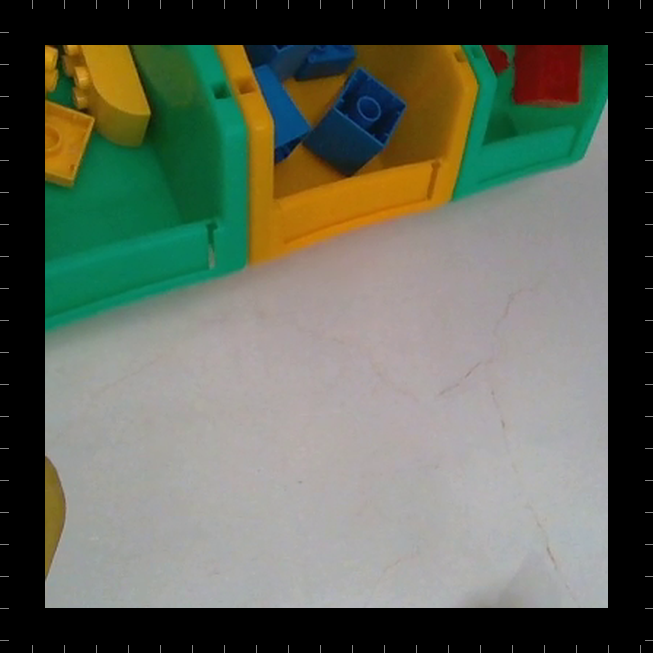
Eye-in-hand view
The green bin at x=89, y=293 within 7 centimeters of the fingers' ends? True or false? False.
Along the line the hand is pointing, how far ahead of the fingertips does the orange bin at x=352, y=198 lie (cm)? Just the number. 18.1
